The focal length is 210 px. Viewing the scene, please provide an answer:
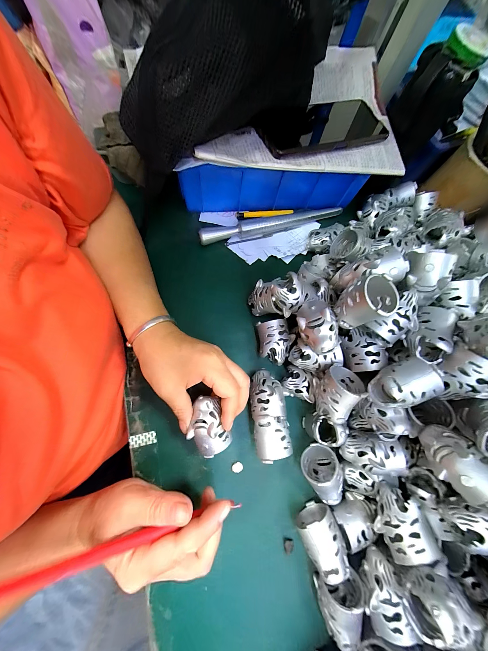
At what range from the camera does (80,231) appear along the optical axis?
0.666 ft

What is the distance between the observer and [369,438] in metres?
0.221

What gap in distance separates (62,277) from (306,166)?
275 millimetres

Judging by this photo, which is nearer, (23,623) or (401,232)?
(401,232)

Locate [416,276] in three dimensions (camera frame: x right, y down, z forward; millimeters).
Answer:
(165, -47, 206)

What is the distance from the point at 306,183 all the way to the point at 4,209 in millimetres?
329

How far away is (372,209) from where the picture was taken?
33.2cm

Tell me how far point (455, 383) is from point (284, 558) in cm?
24.5

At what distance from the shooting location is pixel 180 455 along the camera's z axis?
0.794ft

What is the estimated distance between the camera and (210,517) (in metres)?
0.159

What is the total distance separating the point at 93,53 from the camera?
98.3 centimetres

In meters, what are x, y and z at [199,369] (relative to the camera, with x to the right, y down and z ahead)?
(-0.041, 0.041, 0.197)

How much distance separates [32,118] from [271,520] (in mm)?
386

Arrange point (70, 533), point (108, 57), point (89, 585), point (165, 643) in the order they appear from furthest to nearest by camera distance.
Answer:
point (108, 57), point (89, 585), point (165, 643), point (70, 533)

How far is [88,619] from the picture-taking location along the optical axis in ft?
1.269

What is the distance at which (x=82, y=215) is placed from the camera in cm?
19.1

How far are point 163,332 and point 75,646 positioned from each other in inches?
22.38

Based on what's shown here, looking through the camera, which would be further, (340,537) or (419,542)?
(340,537)

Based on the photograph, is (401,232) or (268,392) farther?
(401,232)

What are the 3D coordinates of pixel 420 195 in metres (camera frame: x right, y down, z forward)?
(0.279, -0.206, 0.341)

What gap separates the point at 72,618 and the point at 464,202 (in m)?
0.951

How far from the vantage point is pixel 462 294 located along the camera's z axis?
21.0 centimetres

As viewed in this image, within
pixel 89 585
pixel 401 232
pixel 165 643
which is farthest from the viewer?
pixel 89 585
